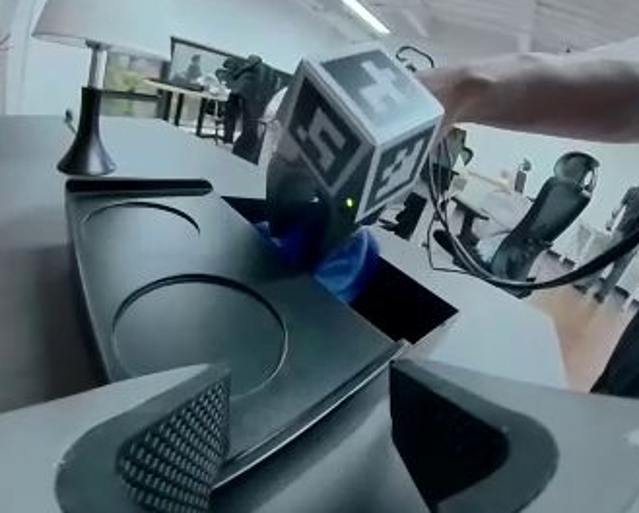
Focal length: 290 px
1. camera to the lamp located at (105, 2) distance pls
approximately 0.23m
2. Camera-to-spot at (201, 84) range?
approximately 2.77m
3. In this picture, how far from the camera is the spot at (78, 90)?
approximately 2.19m
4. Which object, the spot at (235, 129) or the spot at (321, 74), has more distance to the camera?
the spot at (235, 129)
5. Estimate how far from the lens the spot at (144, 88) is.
approximately 2.98m
